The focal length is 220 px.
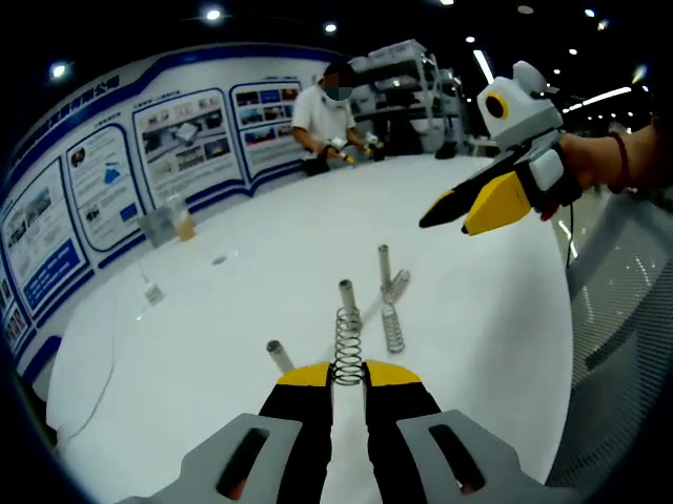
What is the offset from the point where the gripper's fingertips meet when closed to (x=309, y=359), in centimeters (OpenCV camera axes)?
(-3.4, 4.1, 8.2)

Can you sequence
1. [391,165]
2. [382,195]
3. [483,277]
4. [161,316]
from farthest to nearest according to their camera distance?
[391,165] → [382,195] → [161,316] → [483,277]

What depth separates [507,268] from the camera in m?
0.246

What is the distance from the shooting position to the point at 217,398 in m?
0.160

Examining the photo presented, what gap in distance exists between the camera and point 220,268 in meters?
0.410

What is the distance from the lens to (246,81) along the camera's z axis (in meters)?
1.657

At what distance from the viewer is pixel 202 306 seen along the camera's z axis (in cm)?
30.3

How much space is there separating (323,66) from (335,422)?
3.533 metres

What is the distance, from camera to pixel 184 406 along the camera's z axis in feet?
0.478

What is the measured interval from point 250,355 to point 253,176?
229.7 cm

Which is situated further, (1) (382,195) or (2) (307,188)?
(2) (307,188)

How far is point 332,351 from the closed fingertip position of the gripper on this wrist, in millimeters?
93

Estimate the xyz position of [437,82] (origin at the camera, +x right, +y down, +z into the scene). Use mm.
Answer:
(1364, -2476, 2206)

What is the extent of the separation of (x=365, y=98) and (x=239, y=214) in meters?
2.351

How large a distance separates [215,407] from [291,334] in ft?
0.391

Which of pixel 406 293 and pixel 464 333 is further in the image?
pixel 406 293

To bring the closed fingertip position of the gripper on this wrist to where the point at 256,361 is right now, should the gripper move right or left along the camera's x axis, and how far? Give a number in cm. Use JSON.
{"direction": "left", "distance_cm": 9.2}

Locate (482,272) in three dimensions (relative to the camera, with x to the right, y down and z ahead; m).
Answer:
(0.186, 0.021, 0.253)

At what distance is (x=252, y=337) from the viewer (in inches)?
9.16

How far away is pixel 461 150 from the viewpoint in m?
2.851

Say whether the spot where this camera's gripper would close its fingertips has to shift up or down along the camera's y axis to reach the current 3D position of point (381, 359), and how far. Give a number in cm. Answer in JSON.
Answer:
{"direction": "down", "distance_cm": 3.4}

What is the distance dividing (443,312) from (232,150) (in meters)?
2.322

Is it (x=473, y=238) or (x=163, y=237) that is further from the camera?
(x=163, y=237)

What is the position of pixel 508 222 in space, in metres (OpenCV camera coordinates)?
(0.102, -0.021, 0.107)

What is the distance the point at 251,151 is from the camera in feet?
6.604

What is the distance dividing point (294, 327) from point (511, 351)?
0.229 metres

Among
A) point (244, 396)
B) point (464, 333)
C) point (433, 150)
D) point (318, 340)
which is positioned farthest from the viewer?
point (433, 150)
